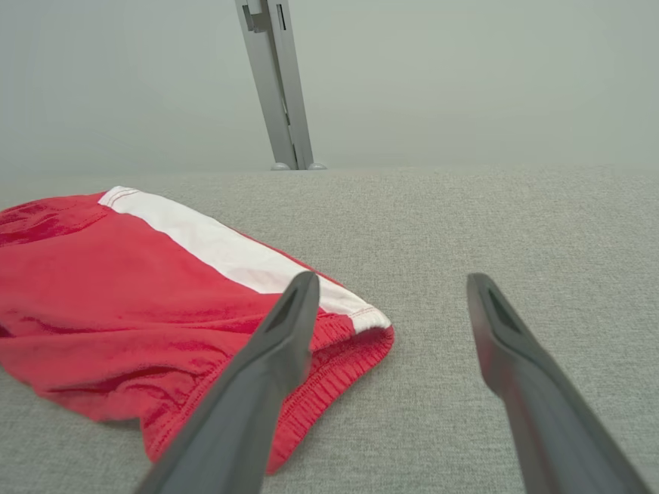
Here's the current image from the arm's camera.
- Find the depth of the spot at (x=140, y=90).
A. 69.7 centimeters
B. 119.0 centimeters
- A. 69.7 centimeters
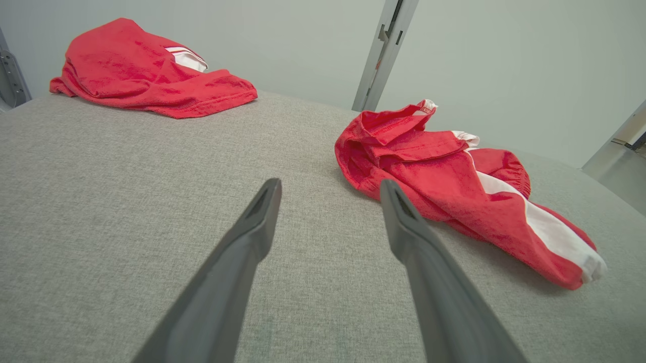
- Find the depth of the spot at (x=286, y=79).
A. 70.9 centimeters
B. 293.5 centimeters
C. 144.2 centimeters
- A. 70.9 centimeters
